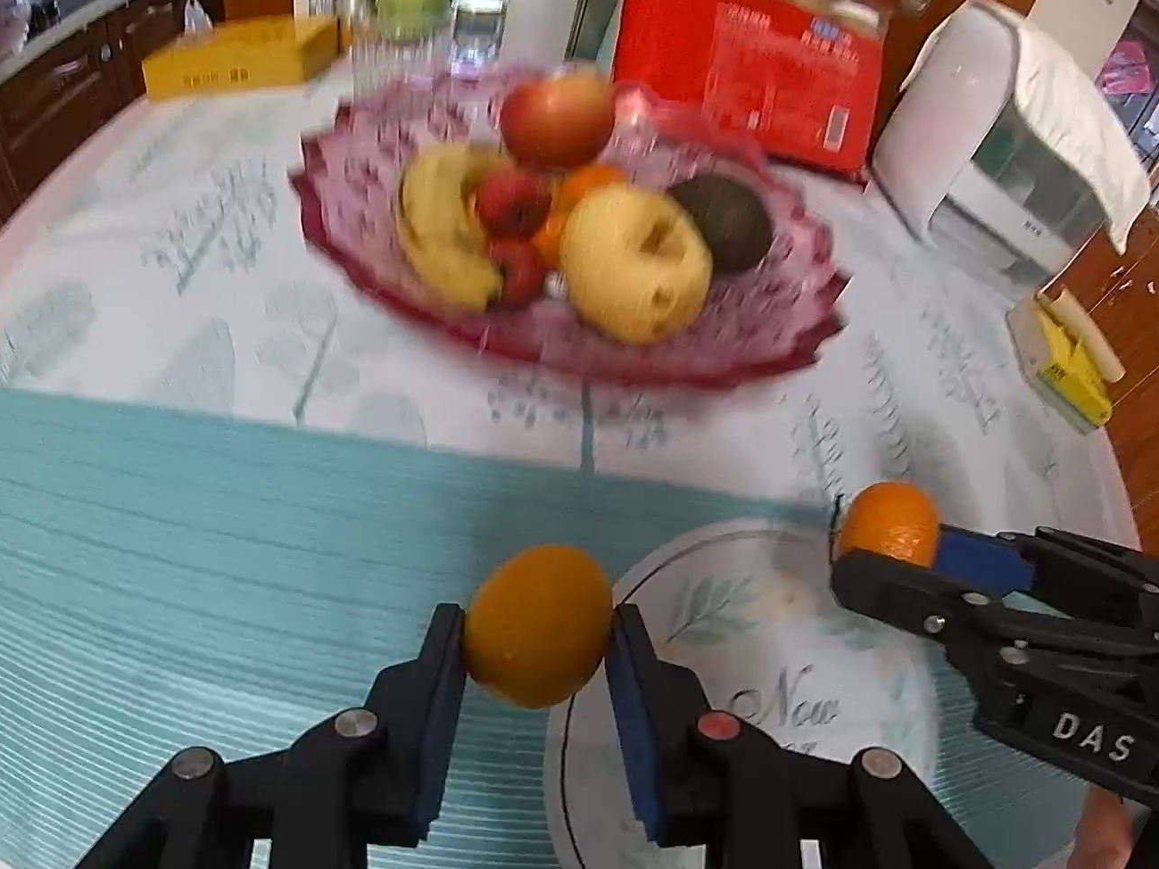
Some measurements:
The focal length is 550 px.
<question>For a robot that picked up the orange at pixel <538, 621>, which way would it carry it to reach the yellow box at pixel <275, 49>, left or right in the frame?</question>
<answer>Left</answer>
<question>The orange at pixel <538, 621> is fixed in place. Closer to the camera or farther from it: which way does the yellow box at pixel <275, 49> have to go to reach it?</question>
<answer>Closer</answer>
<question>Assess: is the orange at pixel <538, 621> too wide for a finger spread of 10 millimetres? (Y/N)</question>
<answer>Y</answer>
